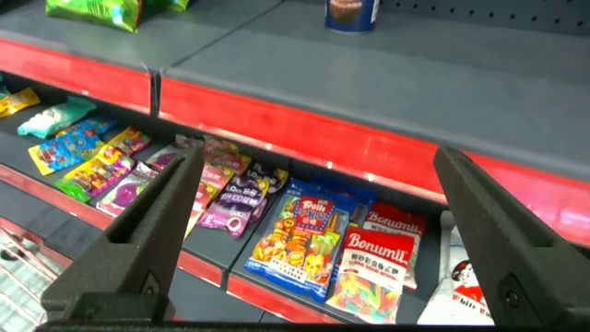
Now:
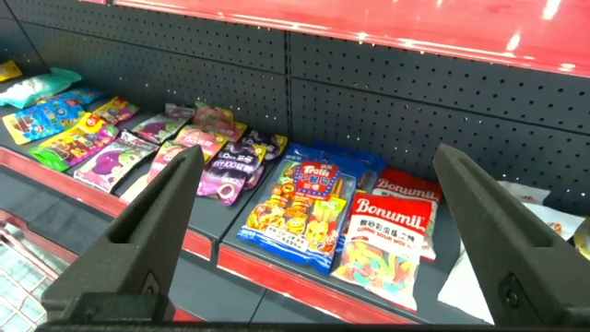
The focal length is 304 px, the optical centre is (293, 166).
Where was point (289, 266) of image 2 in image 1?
[289, 294]
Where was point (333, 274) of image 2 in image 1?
[327, 302]
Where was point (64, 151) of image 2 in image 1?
[86, 183]
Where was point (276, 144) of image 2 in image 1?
[277, 177]
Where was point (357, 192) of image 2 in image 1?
[349, 226]
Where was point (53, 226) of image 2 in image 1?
[67, 242]
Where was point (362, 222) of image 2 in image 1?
[353, 256]
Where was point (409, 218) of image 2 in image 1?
[394, 252]
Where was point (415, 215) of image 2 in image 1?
[399, 249]
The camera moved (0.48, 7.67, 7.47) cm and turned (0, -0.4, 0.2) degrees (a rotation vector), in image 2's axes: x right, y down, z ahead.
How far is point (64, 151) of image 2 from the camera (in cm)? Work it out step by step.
In image 1: (86, 183)
Lens distortion: small
Corrected for the turn = (86, 183) rotated by (0, 0.4, -0.2) degrees = (89, 184)
Parallax in y = 184 - 151 = 33 px
Pixels from centre = 184 - 166 = 18 px
Depth = (focal length · move down - pixels from centre · move ahead) / parallax = (304 · 7.67 - 18 · 7.47) / 33 = (2331.68 - 134.46) / 33 = 2197.22 / 33 = 66.6 cm
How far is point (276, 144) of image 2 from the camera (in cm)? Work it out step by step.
In image 1: (277, 177)
Lens distortion: small
Corrected for the turn = (277, 177) rotated by (0, 0.4, -0.2) degrees = (279, 177)
Parallax in y = 177 - 144 = 33 px
Pixels from centre = 177 - 166 = 11 px
Depth = (focal length · move down - pixels from centre · move ahead) / parallax = (304 · 7.67 - 11 · 7.47) / 33 = (2331.68 - 82.17) / 33 = 2249.51 / 33 = 68.2 cm
